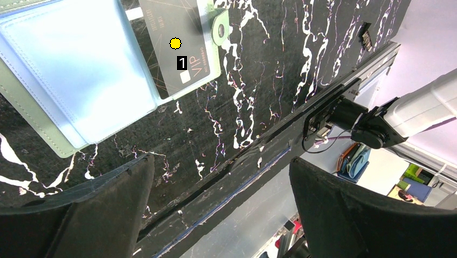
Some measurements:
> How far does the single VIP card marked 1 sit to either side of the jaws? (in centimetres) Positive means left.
3.6
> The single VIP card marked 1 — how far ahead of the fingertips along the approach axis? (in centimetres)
8.9
